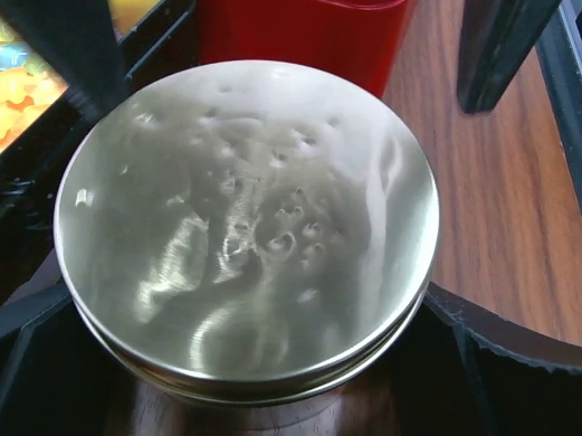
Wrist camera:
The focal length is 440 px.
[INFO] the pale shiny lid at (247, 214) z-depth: 89 millimeters
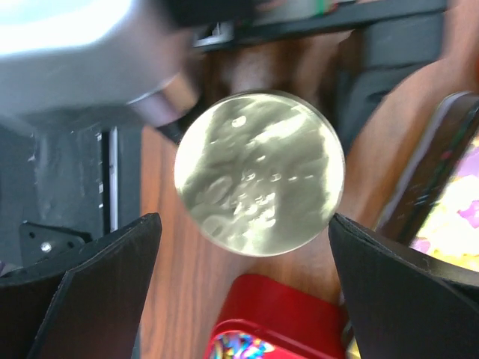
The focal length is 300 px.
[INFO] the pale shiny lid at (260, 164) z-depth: 141 millimeters
